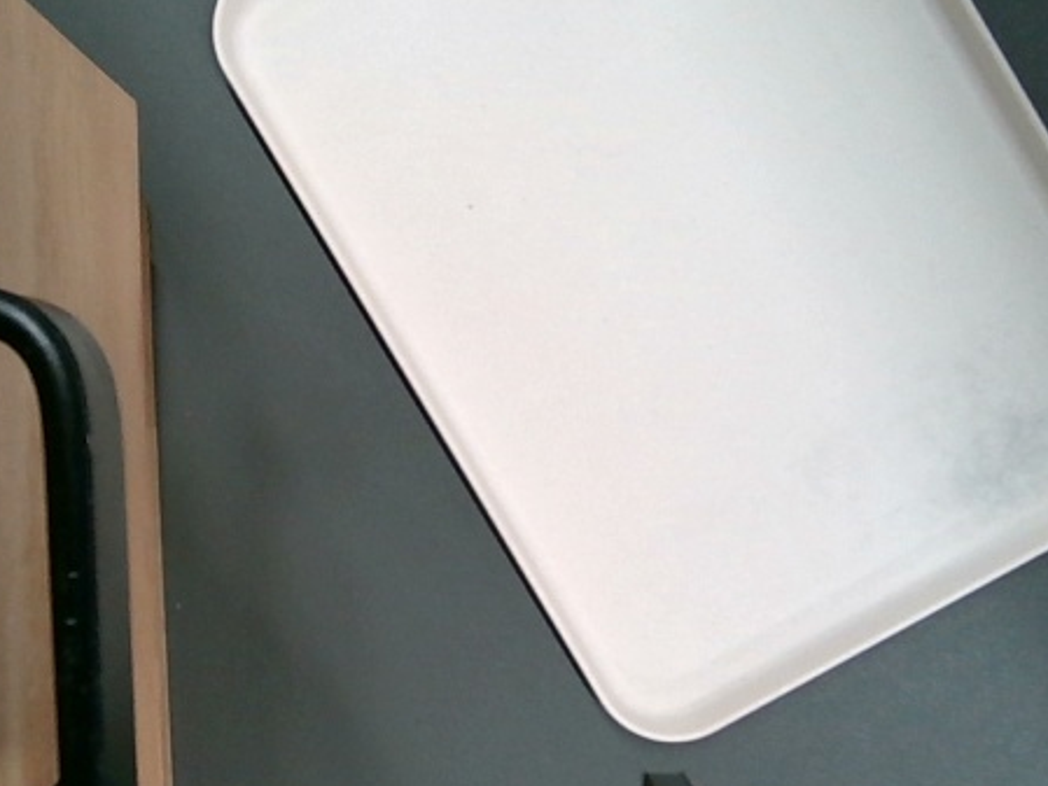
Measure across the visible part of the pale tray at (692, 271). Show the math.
Real size: about 27.4 cm
Opposite edges: (413, 391), (1000, 50)
Size in pixels = sqrt((1000 - 413)^2 + (391 - 50)^2) = 679 px
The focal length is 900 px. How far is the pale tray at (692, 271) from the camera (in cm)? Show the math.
Depth = focal length * real size / size in pixels = 900 * 27.4 / 679 = 36.3 cm
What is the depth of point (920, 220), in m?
0.367
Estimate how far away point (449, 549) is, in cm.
39.5
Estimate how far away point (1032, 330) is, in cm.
36.7
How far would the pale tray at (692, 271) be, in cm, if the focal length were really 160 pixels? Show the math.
Depth = focal length * real size / size in pixels = 160 * 27.4 / 679 = 6.5 cm
